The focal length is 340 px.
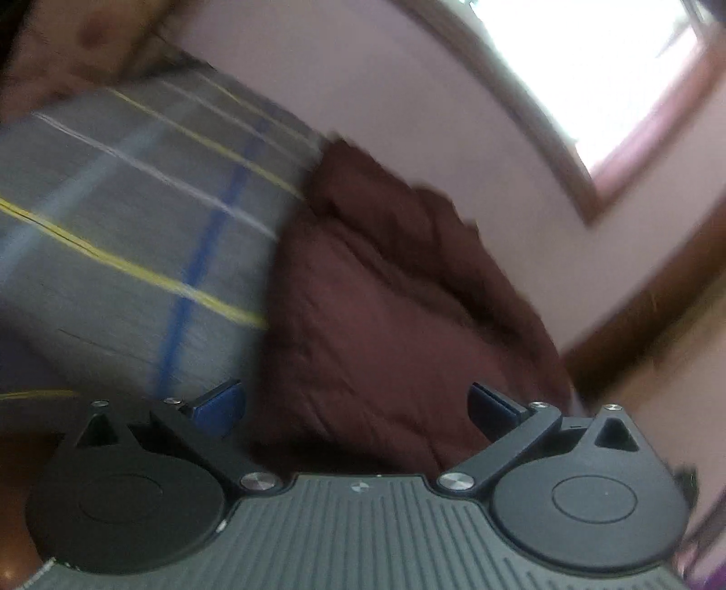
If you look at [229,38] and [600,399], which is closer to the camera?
[229,38]

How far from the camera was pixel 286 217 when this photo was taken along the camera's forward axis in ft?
1.007

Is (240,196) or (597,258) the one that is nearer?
(240,196)

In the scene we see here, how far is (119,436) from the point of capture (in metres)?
0.065

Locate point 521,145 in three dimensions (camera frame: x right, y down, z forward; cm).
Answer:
(37.6, -37.3, 68.3)

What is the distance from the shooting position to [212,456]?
67mm

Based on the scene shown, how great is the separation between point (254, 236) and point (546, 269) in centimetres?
96.2

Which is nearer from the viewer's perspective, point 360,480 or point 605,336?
point 360,480

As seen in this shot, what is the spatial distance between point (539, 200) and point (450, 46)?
18.33 inches

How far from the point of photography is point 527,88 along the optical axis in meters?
0.608

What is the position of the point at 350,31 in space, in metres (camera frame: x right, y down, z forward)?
(-0.025, -0.506, 0.488)

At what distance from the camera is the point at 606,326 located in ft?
3.774

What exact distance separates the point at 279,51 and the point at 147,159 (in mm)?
455

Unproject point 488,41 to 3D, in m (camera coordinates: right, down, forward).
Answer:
(0.274, -0.568, 0.540)

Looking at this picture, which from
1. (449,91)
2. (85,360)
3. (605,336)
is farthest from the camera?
(605,336)

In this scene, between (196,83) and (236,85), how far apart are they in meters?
0.118

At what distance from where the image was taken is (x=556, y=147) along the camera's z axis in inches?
27.08

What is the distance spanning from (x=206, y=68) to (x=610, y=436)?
0.725 meters

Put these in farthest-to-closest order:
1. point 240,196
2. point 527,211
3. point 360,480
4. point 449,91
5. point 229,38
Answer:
point 527,211, point 449,91, point 229,38, point 240,196, point 360,480

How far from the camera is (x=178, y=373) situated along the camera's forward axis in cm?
13.9

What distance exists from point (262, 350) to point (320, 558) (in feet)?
0.507

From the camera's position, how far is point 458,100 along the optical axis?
0.604 meters

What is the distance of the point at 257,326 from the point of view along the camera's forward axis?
0.643ft
